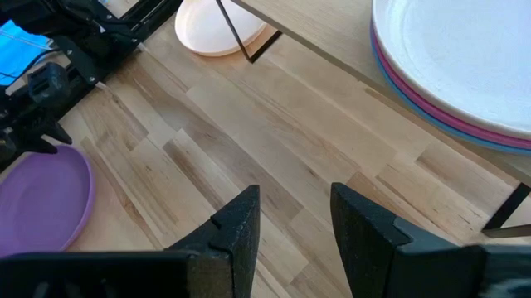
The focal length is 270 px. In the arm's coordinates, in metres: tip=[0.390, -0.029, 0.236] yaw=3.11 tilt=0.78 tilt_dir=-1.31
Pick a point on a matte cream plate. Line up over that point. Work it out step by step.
Matte cream plate: at (454, 41)
Where the gripper would land: (334, 236)
Error right in the picture ≈ 0.105 m
Error up in the picture ≈ 0.121 m
Picture right, in the arm's axes = (cos(yaw), sin(yaw)) = (cos(3.11), sin(3.11)) = (-1.000, 0.032)
Picture up, in the arm's axes = (-sin(yaw), cos(yaw)) = (-0.032, -1.000)
Move = error right × picture right + error up × picture up = 0.105 × (-1.000, 0.032) + 0.121 × (-0.032, -1.000) = (-0.109, -0.118) m
Target = tip + move = (0.390, -0.029) + (-0.109, -0.118) = (0.281, -0.147) m
Length of the move = √((-0.109)² + (-0.118)²) = 0.161 m
Lined up to begin with (within 0.02 m)? 0.161 ≥ 0.02, so no
